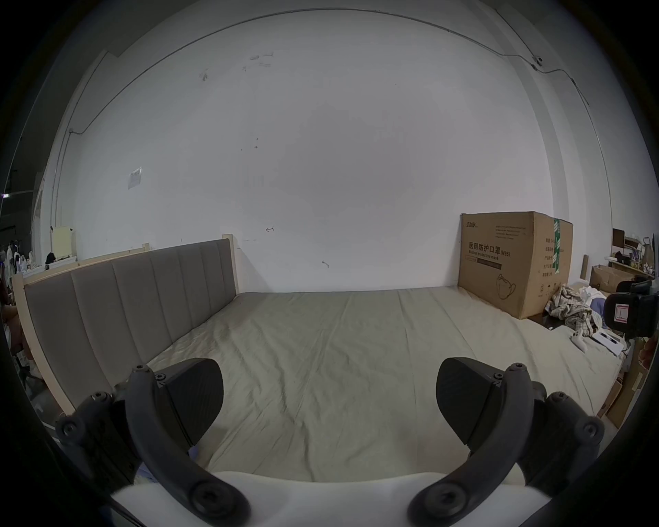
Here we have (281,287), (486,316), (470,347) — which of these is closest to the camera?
(470,347)

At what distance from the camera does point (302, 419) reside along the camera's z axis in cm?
31.8

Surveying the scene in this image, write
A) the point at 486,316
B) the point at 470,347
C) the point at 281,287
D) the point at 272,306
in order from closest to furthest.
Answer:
the point at 470,347 < the point at 486,316 < the point at 272,306 < the point at 281,287

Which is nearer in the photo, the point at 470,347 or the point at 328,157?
the point at 470,347

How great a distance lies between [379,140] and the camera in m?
1.007

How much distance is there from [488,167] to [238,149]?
1.752 metres

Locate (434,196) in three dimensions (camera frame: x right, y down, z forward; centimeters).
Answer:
(66.1, -42.8, 107.0)

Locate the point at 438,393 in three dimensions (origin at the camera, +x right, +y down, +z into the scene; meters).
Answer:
(0.054, 0.064, 0.072)

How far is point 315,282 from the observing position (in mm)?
1183

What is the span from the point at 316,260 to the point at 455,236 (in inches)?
36.71

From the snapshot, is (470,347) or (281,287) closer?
(470,347)

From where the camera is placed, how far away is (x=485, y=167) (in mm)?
992

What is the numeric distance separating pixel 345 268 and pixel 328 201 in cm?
40.6

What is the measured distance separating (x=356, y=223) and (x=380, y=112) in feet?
2.480

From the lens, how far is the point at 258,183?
1.077 metres

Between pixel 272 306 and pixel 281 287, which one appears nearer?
pixel 272 306

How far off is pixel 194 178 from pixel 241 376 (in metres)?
1.316

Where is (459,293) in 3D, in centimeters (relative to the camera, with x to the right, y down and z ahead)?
(77.9, 17.7, 99.9)

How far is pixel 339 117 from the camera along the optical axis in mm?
983

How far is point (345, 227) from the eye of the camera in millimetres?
1120

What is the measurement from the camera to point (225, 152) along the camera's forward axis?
1035 millimetres

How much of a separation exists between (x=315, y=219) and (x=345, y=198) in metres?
0.211

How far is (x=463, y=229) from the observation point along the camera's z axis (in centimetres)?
108.5
